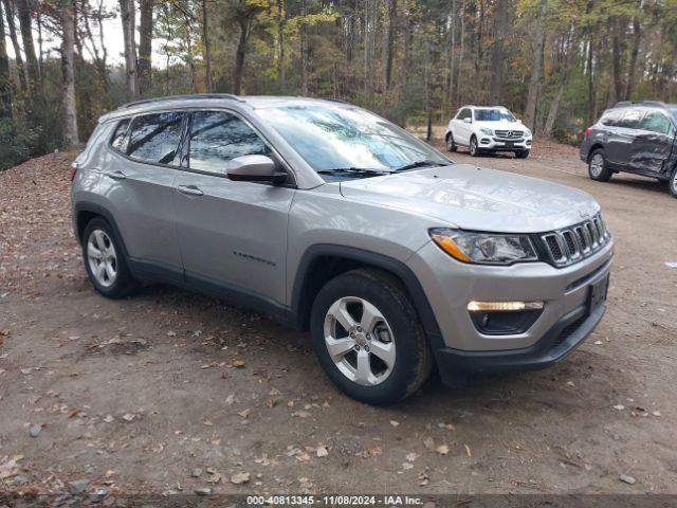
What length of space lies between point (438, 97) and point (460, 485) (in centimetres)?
4090

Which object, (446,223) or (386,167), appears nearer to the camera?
(446,223)

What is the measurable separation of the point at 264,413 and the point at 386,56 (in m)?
32.9

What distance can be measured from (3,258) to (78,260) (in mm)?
996

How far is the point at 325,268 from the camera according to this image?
365 cm

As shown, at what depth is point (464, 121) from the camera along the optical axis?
1969cm

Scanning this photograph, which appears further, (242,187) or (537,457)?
(242,187)

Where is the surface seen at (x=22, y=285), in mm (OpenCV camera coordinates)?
(-3271, 323, 6070)

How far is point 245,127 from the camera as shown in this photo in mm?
4109

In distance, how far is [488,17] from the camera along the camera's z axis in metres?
37.8

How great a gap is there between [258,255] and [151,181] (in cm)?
138

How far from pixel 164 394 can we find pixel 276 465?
109 centimetres

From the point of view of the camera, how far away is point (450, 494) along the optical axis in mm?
2760

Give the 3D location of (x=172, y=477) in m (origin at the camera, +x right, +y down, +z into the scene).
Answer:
(-0.83, 1.12, 2.93)

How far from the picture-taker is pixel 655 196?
11609mm

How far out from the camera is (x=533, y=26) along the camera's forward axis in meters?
23.7

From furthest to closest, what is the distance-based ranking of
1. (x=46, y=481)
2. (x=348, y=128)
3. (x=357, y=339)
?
(x=348, y=128) > (x=357, y=339) > (x=46, y=481)

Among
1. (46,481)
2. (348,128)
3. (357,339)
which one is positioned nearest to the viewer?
(46,481)

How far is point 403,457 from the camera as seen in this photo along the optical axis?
10.0 ft

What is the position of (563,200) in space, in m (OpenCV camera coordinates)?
(1.40, -0.33, 3.64)

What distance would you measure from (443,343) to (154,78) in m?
24.1

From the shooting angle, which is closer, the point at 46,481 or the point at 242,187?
the point at 46,481

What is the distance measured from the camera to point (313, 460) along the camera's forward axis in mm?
3039
